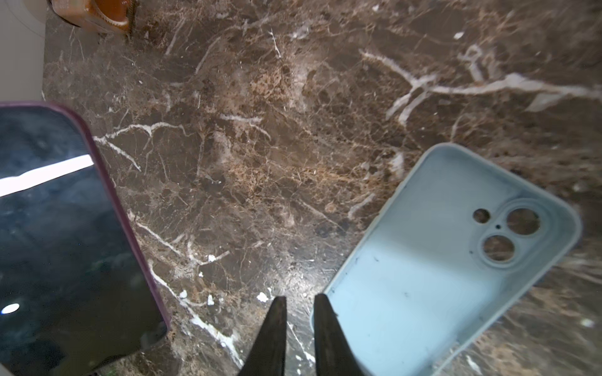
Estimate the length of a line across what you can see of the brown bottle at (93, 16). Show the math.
Actual size ≈ 8.8 cm
Edges: (60, 16), (132, 16)
Size in the image = 132 - 60 = 72 px
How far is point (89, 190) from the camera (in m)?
0.10
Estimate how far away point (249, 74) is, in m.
0.19
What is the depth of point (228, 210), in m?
0.20
